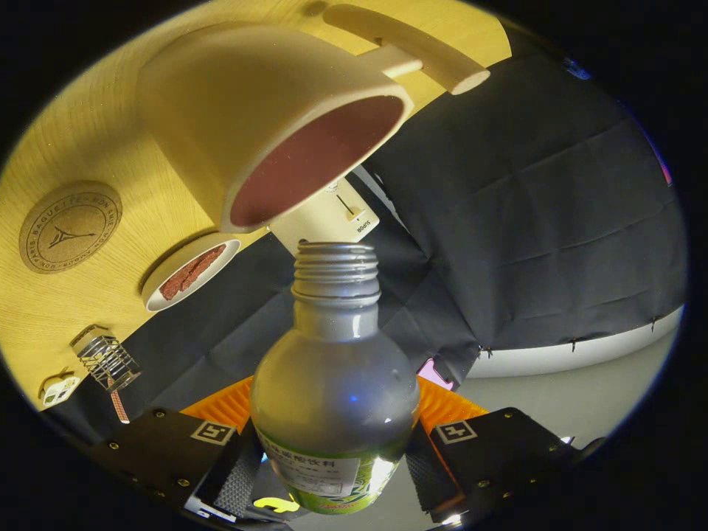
Operator: farther from camera: the surface at 471,206 or the surface at 422,238?
Robot: surface at 422,238
Operator: Say which is nearer to the lens: the surface at 209,375 or the surface at 341,403.
Robot: surface at 341,403
Operator: Let me know the depth of the surface at 434,279. (Unit: centimetres) Leave out the unit.
Robot: 116.2
Operator: How far are the surface at 341,403 and the surface at 383,198 from each other, in centimetres? Leave out the unit.
Robot: 108.8
Operator: Say the depth of the surface at 383,198. (Unit: centimetres) Leave out the unit.
Robot: 106.4
